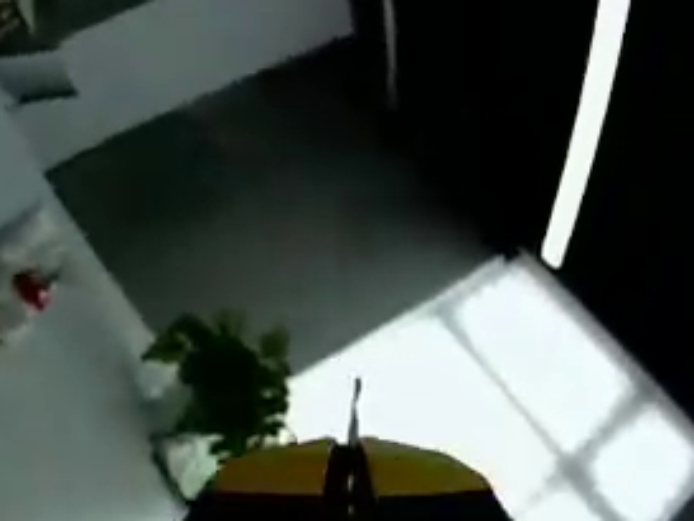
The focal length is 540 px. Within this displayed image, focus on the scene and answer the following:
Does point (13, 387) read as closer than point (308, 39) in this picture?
Yes

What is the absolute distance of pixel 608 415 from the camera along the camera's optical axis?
243.8 cm

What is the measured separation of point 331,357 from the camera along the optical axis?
2.724 meters

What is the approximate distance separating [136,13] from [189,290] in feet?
5.097

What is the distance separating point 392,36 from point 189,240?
1.778 meters

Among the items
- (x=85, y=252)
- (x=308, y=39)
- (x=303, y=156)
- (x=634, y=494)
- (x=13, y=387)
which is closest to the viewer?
(x=13, y=387)

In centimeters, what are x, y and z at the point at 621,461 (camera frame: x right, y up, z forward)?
(133.1, -102.3, 228.3)

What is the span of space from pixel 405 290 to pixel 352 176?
0.897 meters

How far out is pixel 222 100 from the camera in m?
3.888

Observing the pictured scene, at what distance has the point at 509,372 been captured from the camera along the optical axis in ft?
8.726

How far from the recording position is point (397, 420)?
8.415 feet

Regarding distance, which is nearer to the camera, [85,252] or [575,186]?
[85,252]

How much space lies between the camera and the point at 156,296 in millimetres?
2941

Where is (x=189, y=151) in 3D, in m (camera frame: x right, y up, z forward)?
(-1.096, 0.742, 3.579)

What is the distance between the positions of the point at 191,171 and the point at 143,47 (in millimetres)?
1008

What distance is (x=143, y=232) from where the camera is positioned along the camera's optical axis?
3.200 m

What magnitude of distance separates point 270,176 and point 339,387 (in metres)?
1.472

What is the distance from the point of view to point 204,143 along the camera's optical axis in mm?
3628

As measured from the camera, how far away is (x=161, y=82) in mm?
2834

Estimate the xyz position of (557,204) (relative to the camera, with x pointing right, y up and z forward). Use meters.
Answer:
(0.988, 0.245, 2.385)

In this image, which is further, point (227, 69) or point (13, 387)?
point (227, 69)

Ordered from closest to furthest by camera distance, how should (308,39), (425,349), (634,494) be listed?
1. (634,494)
2. (425,349)
3. (308,39)

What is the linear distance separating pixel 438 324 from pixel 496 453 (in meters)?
0.781
